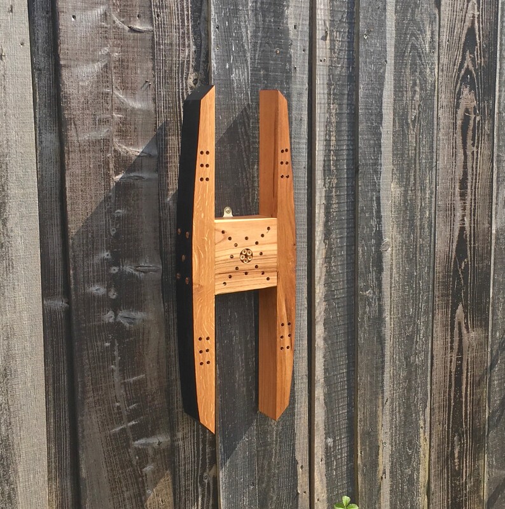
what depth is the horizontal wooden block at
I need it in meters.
1.43 m
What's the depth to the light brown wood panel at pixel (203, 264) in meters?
1.37 m
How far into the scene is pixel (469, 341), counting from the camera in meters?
1.82 m
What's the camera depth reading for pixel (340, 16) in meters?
1.58 m
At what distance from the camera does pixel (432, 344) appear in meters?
1.77 m
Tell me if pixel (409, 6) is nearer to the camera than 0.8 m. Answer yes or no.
No
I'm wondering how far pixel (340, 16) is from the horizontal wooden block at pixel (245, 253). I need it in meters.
0.45 m
